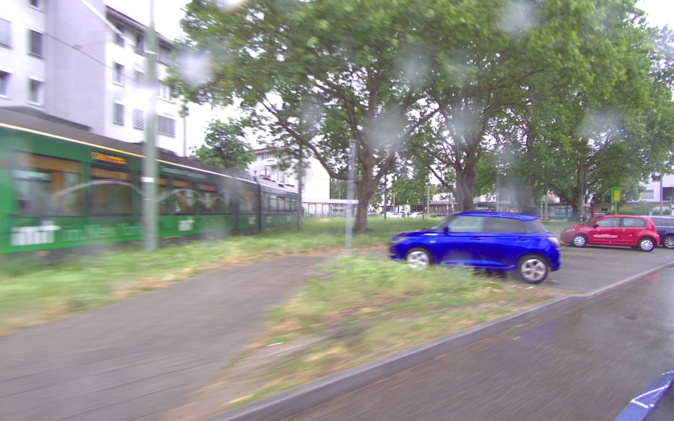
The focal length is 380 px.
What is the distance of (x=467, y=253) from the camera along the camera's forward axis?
28.0 ft

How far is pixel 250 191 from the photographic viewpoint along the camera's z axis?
20.1 m

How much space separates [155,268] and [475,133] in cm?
2238

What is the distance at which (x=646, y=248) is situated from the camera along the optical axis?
1605cm

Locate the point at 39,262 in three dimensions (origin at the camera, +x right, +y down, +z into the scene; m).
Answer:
(-5.13, 0.87, 6.58)

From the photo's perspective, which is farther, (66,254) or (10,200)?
(66,254)

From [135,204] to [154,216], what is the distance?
1428 mm

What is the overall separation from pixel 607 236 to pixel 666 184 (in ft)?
227

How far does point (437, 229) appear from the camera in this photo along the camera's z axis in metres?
8.84

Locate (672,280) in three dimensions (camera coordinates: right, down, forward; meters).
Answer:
(7.99, 1.60, 9.03)

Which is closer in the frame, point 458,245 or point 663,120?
point 458,245

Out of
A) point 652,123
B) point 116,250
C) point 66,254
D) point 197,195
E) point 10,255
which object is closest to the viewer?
point 10,255

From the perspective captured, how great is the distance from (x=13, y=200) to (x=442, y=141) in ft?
104

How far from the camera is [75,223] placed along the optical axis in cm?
869

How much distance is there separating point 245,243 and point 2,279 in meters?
6.73

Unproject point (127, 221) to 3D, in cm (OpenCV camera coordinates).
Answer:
(-574, 30, 1043)

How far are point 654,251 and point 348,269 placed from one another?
1459 cm

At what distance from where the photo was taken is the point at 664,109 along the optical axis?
26094mm

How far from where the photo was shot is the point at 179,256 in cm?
853

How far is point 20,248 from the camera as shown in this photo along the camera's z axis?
744cm

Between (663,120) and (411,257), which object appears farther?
(663,120)

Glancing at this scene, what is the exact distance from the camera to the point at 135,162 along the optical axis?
1090 cm

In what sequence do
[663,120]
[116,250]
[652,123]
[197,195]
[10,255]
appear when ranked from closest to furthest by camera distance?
1. [10,255]
2. [116,250]
3. [197,195]
4. [663,120]
5. [652,123]
